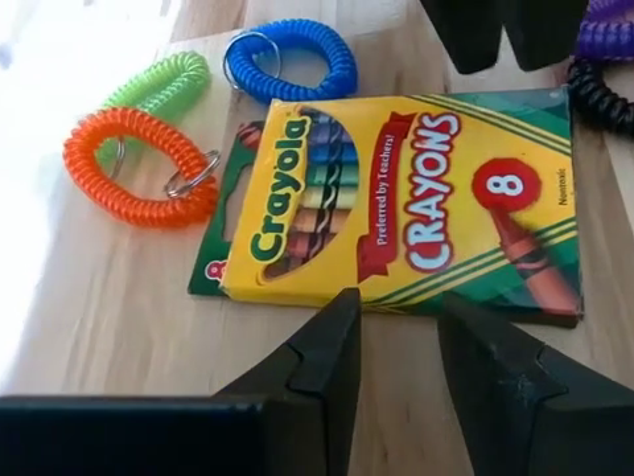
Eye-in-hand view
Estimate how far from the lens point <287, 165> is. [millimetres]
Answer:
141 millimeters
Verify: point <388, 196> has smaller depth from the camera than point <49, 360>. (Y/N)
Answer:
Y
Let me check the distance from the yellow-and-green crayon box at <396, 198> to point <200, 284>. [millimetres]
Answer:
68 millimeters
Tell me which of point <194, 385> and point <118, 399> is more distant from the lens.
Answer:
point <194, 385>
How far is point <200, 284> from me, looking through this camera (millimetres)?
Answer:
141 millimeters
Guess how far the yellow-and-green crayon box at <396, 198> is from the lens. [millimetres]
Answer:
123 millimeters
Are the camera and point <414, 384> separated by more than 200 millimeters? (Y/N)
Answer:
N
